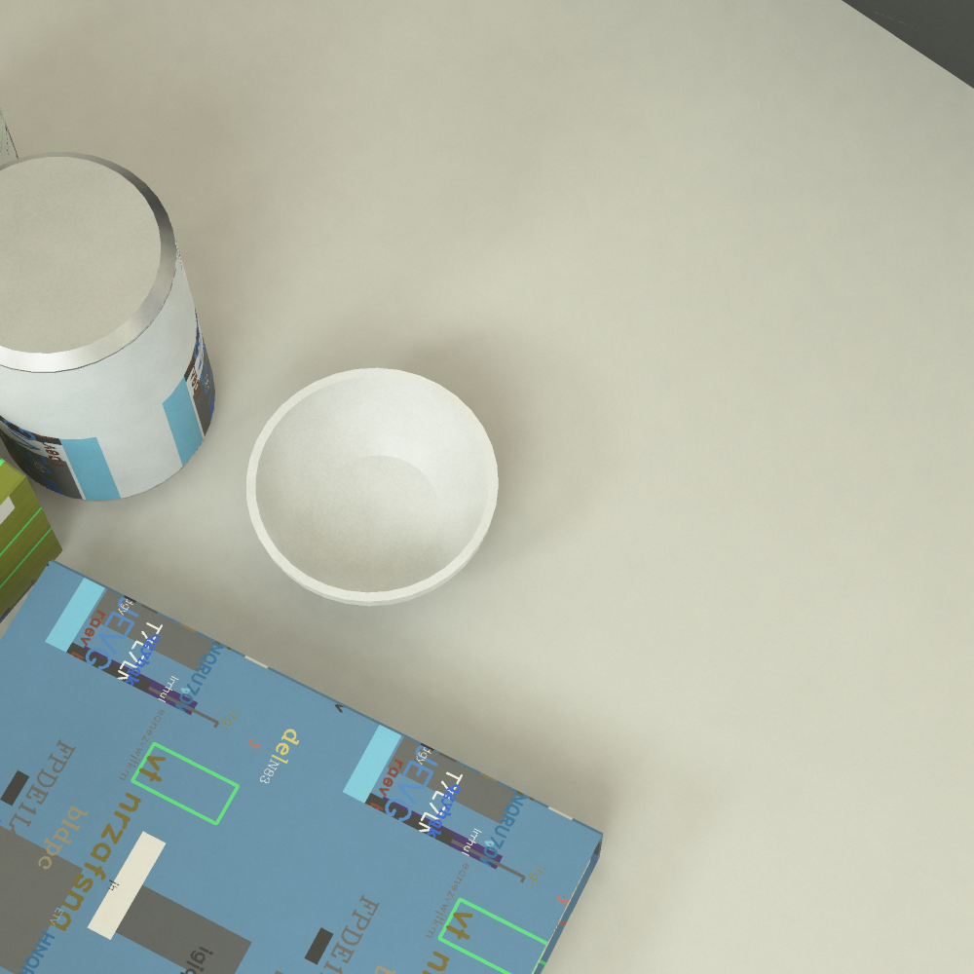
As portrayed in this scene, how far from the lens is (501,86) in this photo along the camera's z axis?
2.799ft

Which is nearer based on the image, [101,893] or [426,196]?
[101,893]

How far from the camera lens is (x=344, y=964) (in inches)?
27.63

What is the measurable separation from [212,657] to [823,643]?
19.8 cm

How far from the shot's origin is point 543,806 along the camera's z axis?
0.719 m

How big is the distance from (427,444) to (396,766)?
11.9 centimetres

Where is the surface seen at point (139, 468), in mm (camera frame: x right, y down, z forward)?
(-113, -6, 773)

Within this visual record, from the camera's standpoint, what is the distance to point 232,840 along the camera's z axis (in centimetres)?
71.6

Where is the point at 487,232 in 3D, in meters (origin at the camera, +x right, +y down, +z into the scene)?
(0.000, -0.089, 0.831)

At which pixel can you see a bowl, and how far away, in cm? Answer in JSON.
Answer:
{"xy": [372, 486], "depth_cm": 79.1}

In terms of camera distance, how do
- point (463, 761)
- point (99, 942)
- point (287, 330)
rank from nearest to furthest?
1. point (99, 942)
2. point (463, 761)
3. point (287, 330)

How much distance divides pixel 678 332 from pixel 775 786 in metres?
0.163

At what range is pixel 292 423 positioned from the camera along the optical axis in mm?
778

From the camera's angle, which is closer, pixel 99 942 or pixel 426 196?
pixel 99 942

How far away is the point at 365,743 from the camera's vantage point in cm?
72.7

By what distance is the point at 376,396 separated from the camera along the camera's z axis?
2.576 feet

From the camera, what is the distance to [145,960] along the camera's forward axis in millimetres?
703

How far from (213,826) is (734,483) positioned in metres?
0.210
